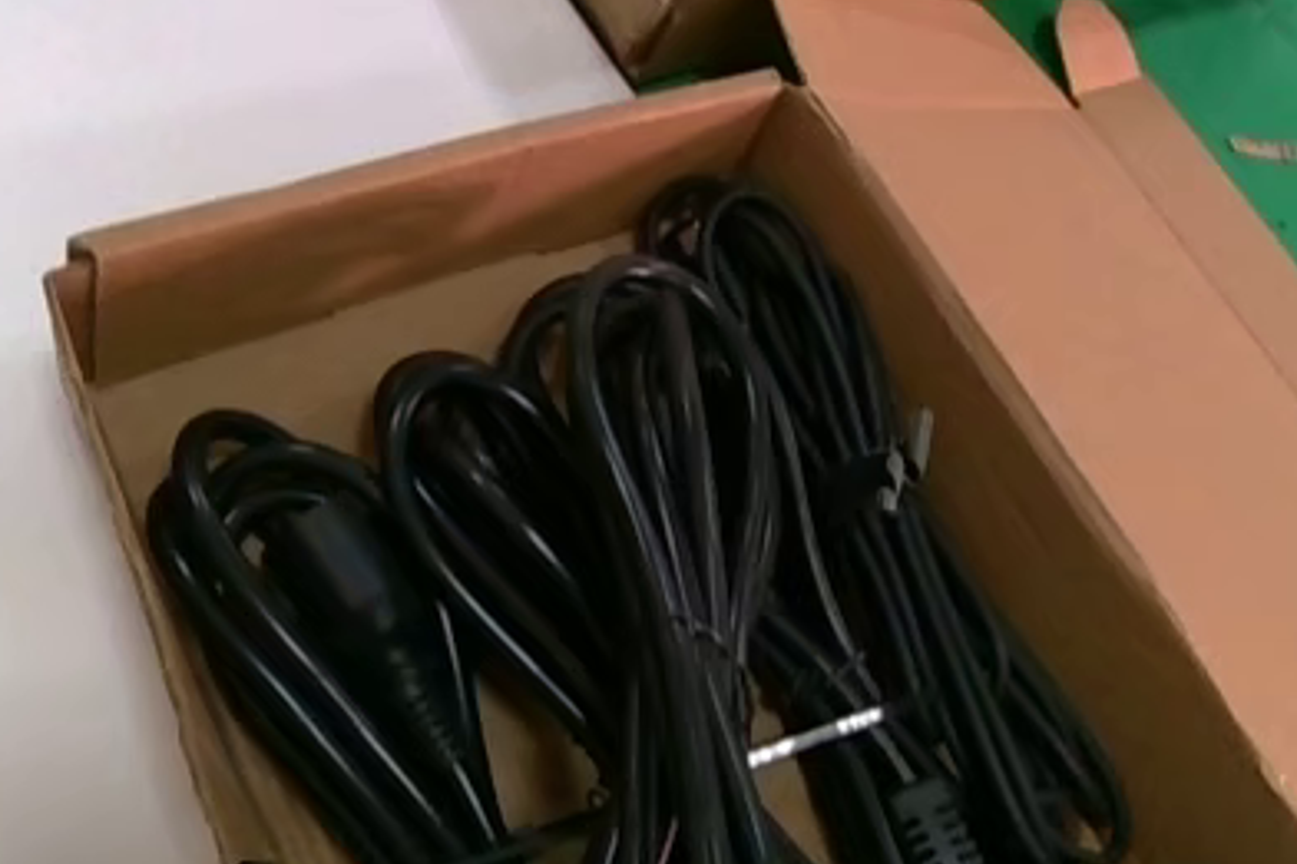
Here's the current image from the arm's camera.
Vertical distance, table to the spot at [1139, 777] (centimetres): 2.3
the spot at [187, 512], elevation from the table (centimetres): 2.3
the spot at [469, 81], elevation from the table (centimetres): 0.0
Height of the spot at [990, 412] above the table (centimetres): 4.7
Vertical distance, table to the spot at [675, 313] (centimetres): 5.5
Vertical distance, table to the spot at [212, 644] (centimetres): 1.8
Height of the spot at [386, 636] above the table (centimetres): 2.7
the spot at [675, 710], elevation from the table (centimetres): 6.2
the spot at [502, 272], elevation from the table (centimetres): 0.0
